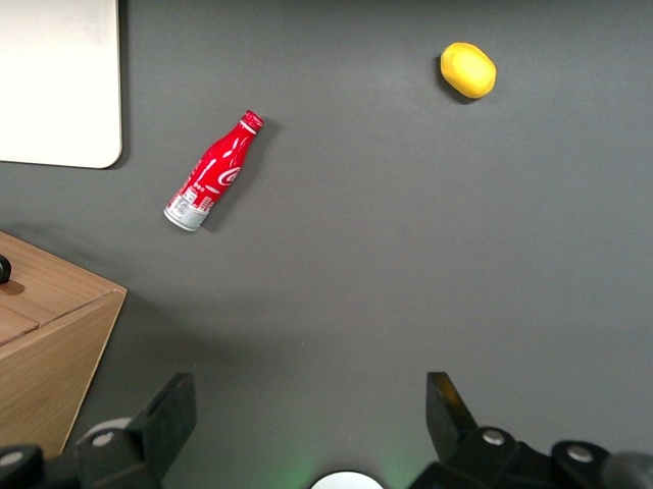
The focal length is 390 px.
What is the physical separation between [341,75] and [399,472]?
25.26 inches

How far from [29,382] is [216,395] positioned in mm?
267

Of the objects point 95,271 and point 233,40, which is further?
point 95,271

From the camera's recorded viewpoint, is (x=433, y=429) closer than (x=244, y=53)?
Yes

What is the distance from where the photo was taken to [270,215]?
0.587m

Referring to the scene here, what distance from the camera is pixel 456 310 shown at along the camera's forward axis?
61.1 centimetres

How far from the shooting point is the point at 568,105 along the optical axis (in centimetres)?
55.6

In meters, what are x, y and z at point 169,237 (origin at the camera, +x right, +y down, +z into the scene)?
(-0.244, -0.011, 0.594)

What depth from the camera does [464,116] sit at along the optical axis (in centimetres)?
55.9

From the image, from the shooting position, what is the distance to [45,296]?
1.604 ft

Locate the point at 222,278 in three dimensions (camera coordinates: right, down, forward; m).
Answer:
(-0.166, 0.052, 0.605)

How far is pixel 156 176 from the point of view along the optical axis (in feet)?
1.900

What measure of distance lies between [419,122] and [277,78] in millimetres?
212

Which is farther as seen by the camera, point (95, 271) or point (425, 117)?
point (95, 271)

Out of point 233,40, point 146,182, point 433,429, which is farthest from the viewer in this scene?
point 146,182

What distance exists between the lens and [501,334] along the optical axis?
2.026 feet

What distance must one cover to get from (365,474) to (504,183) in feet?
1.723

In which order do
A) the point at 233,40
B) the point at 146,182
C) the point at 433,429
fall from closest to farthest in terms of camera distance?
the point at 433,429
the point at 233,40
the point at 146,182

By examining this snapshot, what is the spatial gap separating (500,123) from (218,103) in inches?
15.92

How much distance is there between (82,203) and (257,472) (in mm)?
520

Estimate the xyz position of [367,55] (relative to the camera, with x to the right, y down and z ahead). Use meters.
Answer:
(0.051, -0.265, 0.546)

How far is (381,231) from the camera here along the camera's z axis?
0.590 m

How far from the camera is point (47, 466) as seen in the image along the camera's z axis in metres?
0.096
